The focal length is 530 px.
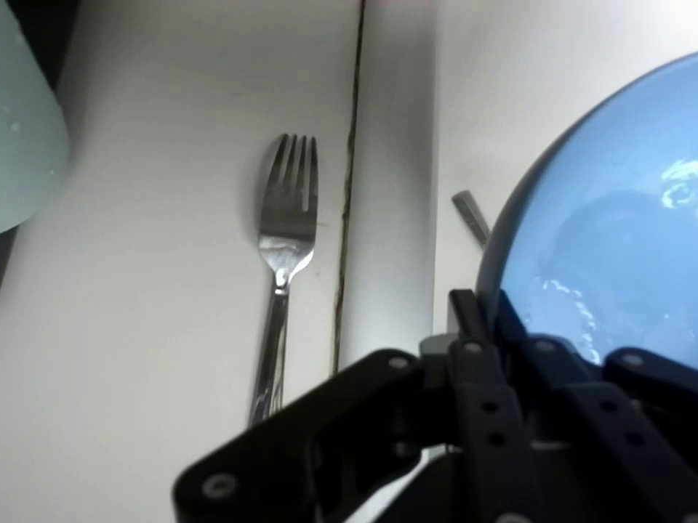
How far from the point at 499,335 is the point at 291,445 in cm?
6.6

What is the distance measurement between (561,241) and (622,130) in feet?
0.127

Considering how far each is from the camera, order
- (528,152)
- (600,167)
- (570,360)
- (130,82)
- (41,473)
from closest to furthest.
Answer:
1. (570,360)
2. (600,167)
3. (41,473)
4. (130,82)
5. (528,152)

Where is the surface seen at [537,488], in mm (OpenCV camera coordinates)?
(27, 32, 74)

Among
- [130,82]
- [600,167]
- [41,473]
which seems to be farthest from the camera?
[130,82]

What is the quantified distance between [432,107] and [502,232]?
14.7 centimetres

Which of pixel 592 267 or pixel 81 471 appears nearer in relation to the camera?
pixel 592 267

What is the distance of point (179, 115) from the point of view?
270mm

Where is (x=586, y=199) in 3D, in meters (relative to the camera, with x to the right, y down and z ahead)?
(0.077, -0.020, 0.168)

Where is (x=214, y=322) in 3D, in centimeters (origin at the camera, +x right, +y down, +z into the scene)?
(-6.2, 2.8, 25.0)

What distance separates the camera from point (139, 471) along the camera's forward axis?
234 millimetres

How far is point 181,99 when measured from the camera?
0.272 metres

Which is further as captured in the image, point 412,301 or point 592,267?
point 412,301

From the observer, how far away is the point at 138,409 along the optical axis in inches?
9.40

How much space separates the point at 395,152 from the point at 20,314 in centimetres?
18.7

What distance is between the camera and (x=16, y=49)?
17.7 cm

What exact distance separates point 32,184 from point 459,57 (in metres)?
0.307

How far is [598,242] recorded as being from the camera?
0.174 metres

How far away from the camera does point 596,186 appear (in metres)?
0.166

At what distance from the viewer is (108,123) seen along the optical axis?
0.870 feet

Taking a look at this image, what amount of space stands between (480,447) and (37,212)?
21.9cm

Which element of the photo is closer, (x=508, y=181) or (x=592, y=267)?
(x=592, y=267)

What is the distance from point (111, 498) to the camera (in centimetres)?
23.0
